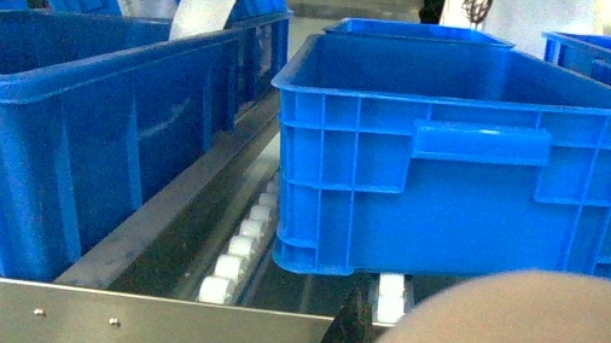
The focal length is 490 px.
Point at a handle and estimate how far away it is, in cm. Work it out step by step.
Location: (440, 139)
Edge pixels: (413, 138), (550, 148)
Size in the image = √((550 - 413)² + (148 - 138)²) = 137 px
Real size ≈ 10.4 cm
Distance from the camera = focal length · real size / size in the image = 490 · 10.4 / 137 = 37.2 cm
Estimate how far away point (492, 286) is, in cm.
9.1
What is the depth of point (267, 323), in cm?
34.7
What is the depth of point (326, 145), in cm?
37.6
